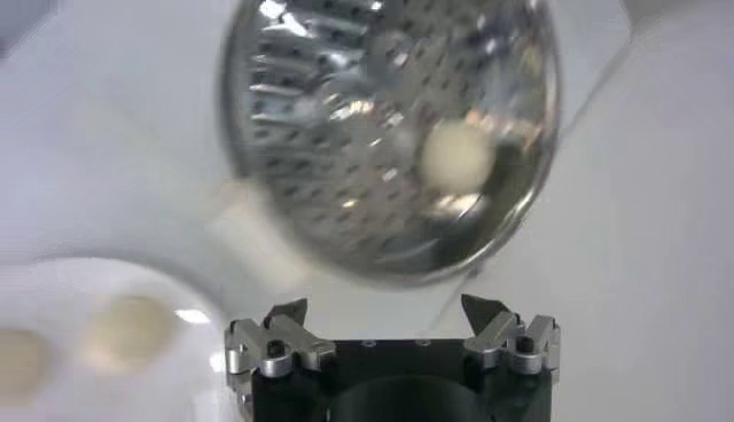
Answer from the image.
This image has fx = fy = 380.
What is the Euclidean distance between the spot at [361, 86] and the white round plate near [68, 343]? Use a full sentence.
As the crow flies, the spot at [361, 86] to the white round plate near [68, 343] is 39.7 cm.
Guess how far the white round plate near [68, 343] is from the lens. Use a full sentence.
In this image, the depth of the white round plate near [68, 343] is roughly 39.0 cm.
Which lies at the greater depth: the spot at [162, 382] or the spot at [368, 210]? Use a full sentence.
Between the spot at [162, 382] and the spot at [368, 210], the more distant from the lens is the spot at [162, 382].
Find the distance between the spot at [161, 306] and the camera. Use a full sentence.
Seen from the camera, the spot at [161, 306] lies at a depth of 42.2 cm.
